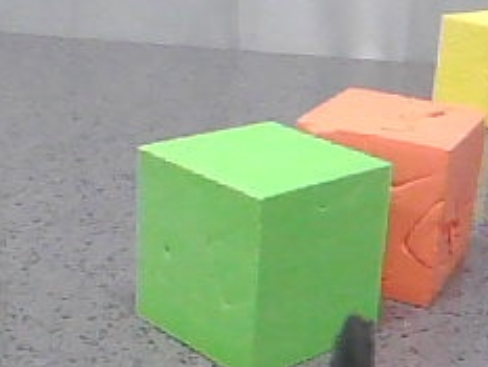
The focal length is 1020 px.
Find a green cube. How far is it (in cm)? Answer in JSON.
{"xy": [258, 217], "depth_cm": 30.0}
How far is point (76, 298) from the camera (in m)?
0.364
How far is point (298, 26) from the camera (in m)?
0.776
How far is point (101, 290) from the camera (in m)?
0.373
